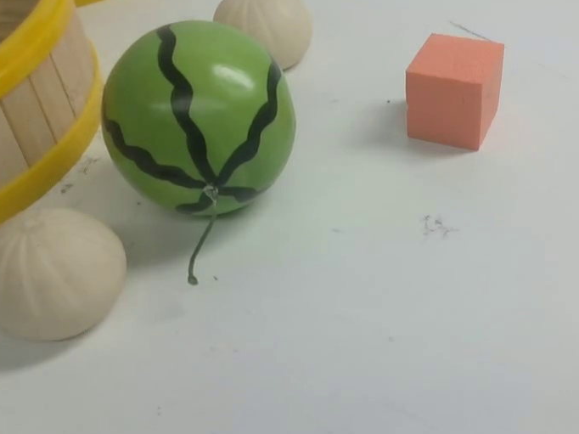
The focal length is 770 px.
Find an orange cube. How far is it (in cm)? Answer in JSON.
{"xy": [453, 71], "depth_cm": 32.4}
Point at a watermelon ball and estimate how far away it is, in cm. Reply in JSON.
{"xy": [197, 105], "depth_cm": 27.1}
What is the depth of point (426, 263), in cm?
28.9
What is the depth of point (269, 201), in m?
0.32
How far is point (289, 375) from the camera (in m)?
0.26
